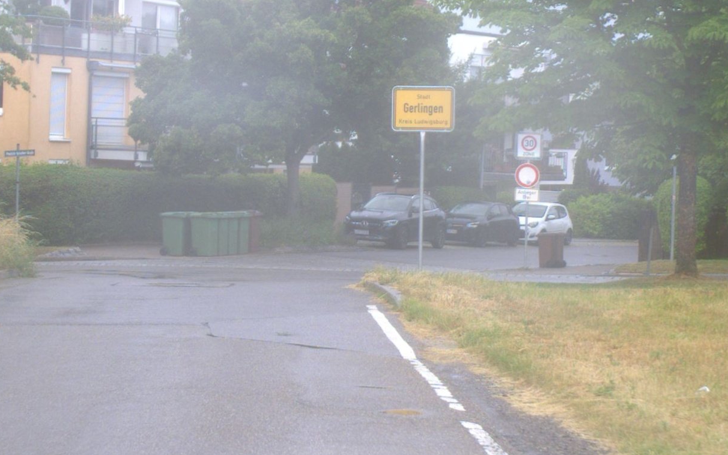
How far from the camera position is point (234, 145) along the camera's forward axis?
171 ft

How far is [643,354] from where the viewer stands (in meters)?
16.0

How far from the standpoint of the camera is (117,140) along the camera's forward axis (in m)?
62.6

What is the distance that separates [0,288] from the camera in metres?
25.0

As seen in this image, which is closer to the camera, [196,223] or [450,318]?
[450,318]

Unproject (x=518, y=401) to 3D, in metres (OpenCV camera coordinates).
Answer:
(1.02, 1.14, 13.66)

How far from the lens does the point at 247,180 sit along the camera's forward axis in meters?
58.5

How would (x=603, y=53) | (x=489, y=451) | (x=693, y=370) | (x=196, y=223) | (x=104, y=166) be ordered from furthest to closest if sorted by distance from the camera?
1. (x=104, y=166)
2. (x=196, y=223)
3. (x=603, y=53)
4. (x=693, y=370)
5. (x=489, y=451)

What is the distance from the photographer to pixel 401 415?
12.7 metres

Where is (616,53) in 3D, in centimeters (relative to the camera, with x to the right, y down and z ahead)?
(362, -248, 2954)

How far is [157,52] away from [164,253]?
1623 centimetres

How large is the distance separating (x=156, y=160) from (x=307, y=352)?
151 feet

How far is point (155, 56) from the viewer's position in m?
64.7

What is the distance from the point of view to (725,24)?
29043mm

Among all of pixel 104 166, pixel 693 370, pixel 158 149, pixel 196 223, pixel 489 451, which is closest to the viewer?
pixel 489 451

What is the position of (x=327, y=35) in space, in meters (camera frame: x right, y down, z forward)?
(-0.92, -4.82, 51.80)

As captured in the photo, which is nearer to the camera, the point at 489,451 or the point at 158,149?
the point at 489,451

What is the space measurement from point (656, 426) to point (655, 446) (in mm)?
711

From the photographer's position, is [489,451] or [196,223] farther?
[196,223]

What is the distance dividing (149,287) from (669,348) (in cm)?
1039

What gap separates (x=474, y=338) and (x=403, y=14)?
126 feet

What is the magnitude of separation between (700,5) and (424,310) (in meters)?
11.6

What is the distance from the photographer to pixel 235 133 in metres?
51.8
